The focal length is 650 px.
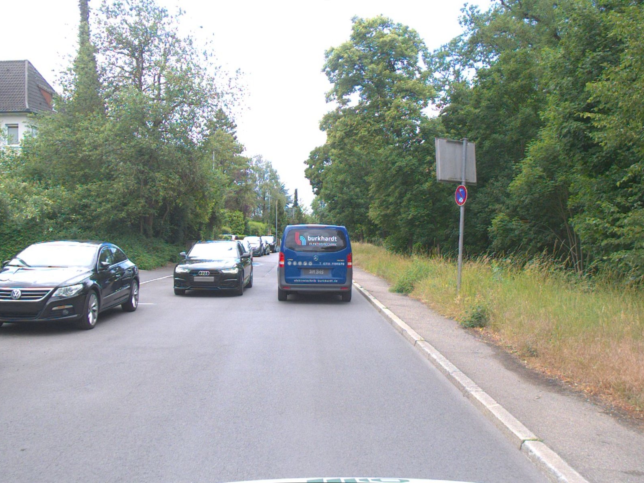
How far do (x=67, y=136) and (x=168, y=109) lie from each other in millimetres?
7223

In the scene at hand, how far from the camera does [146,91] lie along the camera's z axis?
3303 centimetres

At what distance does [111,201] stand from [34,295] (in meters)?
20.0

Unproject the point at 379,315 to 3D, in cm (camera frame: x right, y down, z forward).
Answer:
(120, 146, 1352)

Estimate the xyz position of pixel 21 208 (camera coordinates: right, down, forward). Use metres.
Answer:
(-13.58, -1.43, 29.42)

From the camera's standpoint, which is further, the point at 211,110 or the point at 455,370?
the point at 211,110

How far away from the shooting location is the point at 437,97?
38432 millimetres

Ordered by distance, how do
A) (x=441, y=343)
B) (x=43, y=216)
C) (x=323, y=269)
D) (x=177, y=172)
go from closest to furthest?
(x=441, y=343), (x=323, y=269), (x=43, y=216), (x=177, y=172)

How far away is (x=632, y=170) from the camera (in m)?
9.75

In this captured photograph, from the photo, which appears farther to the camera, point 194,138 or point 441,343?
point 194,138

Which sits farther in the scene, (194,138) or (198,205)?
(198,205)

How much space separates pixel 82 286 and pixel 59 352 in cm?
205

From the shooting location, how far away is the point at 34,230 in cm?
2798

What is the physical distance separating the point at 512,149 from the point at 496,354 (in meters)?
29.6

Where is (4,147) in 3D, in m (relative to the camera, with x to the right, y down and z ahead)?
(-21.10, -5.96, 43.20)

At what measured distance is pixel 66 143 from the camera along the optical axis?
30.8 metres

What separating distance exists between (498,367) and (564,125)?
46.5 ft

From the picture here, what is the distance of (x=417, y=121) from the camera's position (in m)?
36.5

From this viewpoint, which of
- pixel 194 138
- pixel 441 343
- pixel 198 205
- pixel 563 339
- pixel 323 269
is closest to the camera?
pixel 563 339

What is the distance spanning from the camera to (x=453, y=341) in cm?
956

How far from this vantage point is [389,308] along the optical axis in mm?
14104

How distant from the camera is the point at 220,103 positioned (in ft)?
113

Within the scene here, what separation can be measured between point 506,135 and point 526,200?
9745mm
